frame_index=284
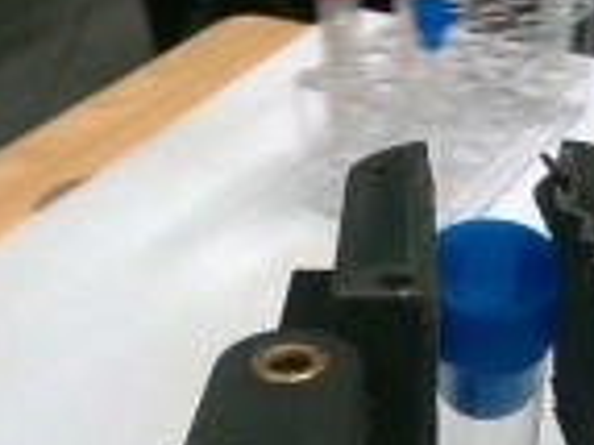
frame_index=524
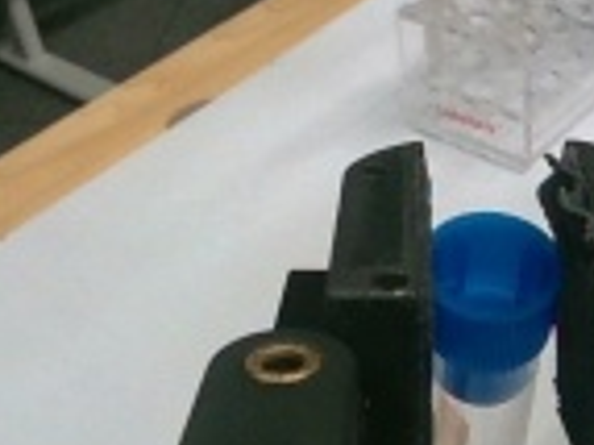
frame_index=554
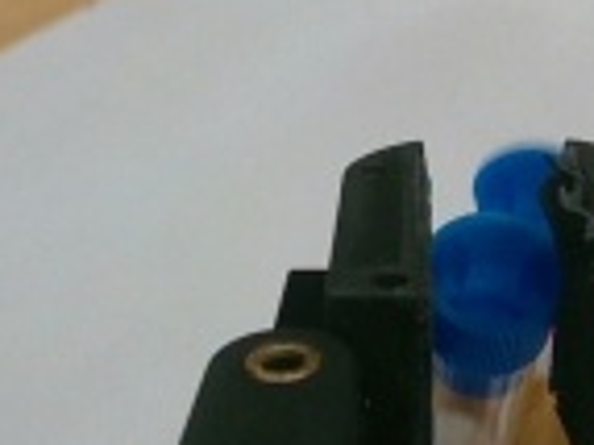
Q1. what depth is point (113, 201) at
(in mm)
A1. I'd estimate 310 millimetres.

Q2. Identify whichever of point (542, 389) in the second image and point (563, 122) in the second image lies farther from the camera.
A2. point (563, 122) in the second image

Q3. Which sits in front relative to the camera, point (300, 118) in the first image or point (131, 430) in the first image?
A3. Point (131, 430) in the first image, I think.

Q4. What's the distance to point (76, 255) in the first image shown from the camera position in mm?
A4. Somewhere near 440 millimetres.

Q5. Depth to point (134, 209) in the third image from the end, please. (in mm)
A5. The depth is 465 millimetres.

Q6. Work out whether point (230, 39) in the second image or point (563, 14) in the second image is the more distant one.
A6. Point (230, 39) in the second image.

